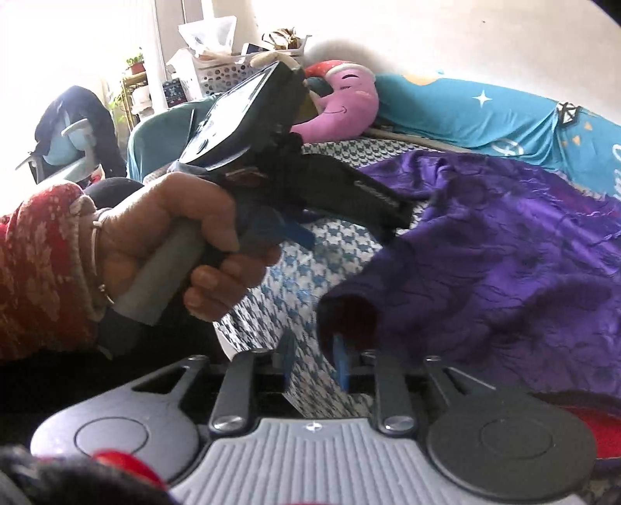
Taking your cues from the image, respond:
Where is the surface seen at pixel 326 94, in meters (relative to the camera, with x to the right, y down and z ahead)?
(0.038, -0.471, 0.691)

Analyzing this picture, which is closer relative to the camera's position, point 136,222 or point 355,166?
point 136,222

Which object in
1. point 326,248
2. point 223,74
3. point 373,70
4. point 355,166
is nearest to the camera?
point 326,248

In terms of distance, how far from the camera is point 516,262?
0.247 m

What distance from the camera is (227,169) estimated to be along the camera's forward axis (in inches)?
6.19

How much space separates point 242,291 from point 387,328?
0.107 meters

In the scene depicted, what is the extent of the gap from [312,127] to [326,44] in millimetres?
507

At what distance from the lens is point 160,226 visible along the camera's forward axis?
0.488ft

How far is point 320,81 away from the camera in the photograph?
27.43 inches

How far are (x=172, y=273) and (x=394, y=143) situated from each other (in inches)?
23.26

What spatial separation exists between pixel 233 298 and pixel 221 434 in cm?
12.9

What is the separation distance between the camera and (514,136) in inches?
17.93

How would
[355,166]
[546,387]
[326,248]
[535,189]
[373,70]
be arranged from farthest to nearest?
[373,70]
[355,166]
[535,189]
[326,248]
[546,387]

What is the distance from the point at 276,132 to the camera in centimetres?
15.7

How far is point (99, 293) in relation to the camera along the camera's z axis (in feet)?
0.474

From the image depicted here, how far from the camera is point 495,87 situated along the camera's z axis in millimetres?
459

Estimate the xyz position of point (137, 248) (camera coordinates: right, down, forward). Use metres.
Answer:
(-0.102, -0.012, 0.148)

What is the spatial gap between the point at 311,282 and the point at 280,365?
197 millimetres

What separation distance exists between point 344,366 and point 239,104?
0.164 m

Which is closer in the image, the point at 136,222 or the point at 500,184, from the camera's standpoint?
the point at 136,222

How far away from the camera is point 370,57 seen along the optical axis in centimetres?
71.2

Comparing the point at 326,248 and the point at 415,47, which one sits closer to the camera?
the point at 326,248

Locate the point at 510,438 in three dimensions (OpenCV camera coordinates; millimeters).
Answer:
(43, 37, 44)
